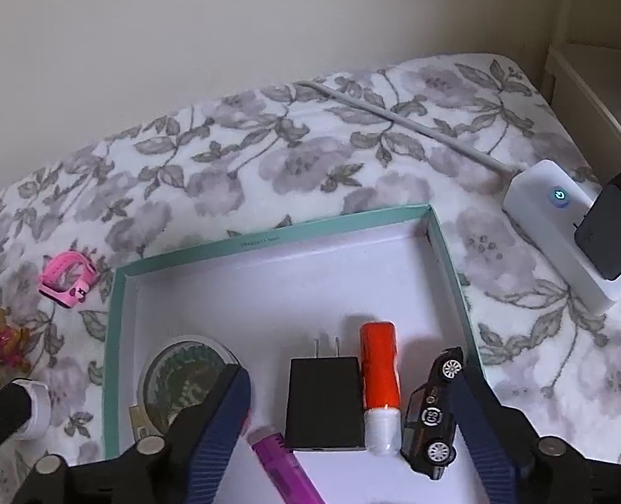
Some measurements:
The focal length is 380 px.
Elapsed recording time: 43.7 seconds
(1) Now find how far the floral blanket at x=341, y=132 is from the point at x=174, y=373. [cm] A rough figure will do. Reply in plain English.
Solution: About 24 centimeters apart.
(2) Of point x=496, y=351 and the floral blanket at x=341, y=132, which one is farther from the camera? Reply in plain English.
Solution: Farther: the floral blanket at x=341, y=132
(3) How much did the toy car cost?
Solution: I can't tell its price from the photo.
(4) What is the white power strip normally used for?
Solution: Powering plugged-in devices
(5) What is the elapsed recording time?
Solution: 43.7 seconds
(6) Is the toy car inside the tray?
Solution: Yes, it is
(7) For the log: distance between point x=302, y=214 and the teal-rimmed tray at x=116, y=329? [cm] A rough figure will do. Reply in plain English.
Solution: Best guess: 16 centimeters.
